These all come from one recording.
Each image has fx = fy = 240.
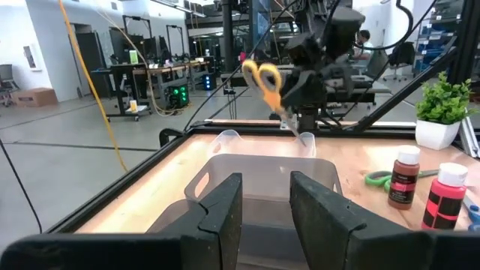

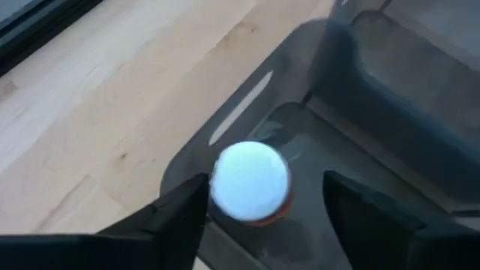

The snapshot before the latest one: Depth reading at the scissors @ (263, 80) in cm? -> about 39 cm
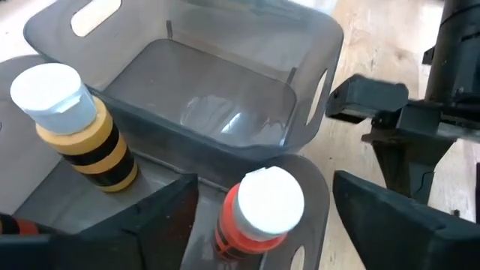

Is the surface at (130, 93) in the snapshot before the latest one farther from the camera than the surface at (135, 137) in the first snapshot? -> no
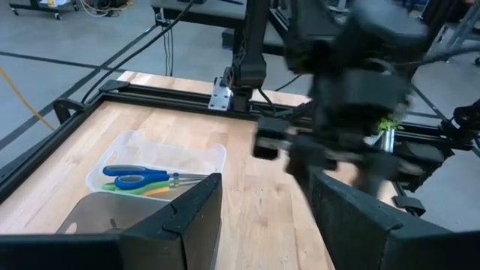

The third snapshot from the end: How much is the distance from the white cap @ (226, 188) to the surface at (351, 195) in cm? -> about 5 cm
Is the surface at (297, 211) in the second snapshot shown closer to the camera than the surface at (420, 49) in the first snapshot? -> yes
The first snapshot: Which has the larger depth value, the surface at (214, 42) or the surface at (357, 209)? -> the surface at (214, 42)
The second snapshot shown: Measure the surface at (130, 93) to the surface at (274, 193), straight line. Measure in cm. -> about 15 cm
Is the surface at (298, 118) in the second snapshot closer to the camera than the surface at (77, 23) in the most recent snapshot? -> yes
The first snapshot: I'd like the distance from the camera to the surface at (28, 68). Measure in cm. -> about 485 cm
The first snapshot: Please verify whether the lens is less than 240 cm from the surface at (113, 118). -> no
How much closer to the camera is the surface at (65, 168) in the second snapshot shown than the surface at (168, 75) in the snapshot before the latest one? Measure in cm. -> 8 cm
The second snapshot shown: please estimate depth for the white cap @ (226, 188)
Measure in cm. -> about 10 cm
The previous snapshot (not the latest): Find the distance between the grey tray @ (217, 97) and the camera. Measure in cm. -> about 24 cm
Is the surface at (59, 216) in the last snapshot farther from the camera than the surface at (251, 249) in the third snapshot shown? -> yes
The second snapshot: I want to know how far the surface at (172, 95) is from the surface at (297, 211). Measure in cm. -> about 13 cm
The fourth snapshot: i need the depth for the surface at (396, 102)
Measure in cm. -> about 20 cm
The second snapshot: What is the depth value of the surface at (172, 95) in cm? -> about 20 cm
